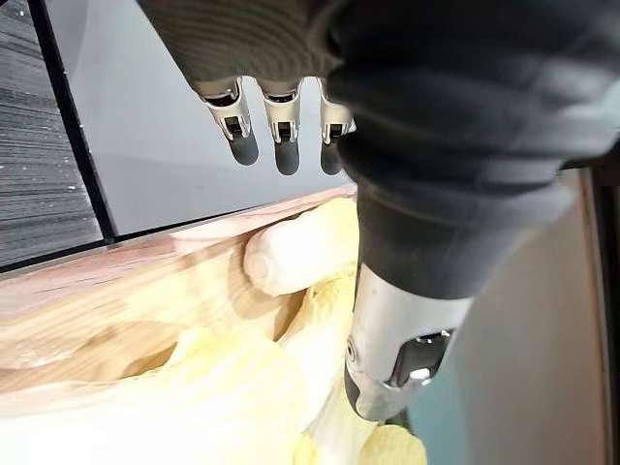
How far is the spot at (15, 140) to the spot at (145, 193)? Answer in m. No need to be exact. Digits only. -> 0.07
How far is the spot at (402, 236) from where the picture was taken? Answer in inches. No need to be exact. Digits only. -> 3
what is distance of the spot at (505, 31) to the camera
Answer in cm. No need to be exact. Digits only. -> 4
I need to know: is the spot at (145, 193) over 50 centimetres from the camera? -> nope
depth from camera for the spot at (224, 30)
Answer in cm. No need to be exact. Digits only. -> 7
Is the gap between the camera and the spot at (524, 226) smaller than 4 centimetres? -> nope
